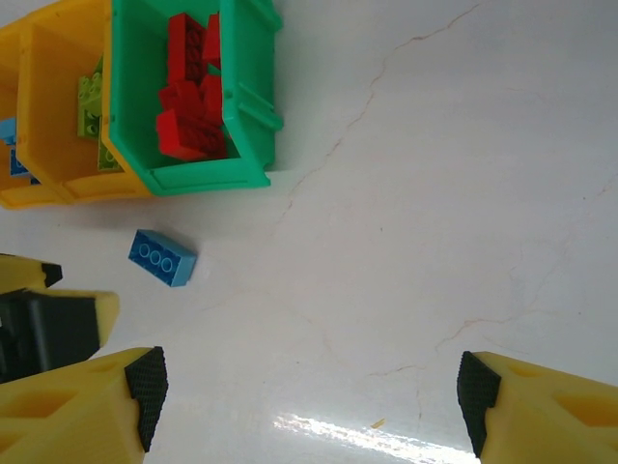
**Question:** A stop to keep the small red studded plastic brick near (185, 33) from being dragged toward the gripper should go on which side of the small red studded plastic brick near (185, 33), right or left, in the camera's view?
1) right
2) left
**Answer:** 1)

**Question:** From the camera's view, to sweep the small red studded plastic brick near (185, 33) away from the gripper, do you sweep to the left?
1) no
2) yes
**Answer:** 2)

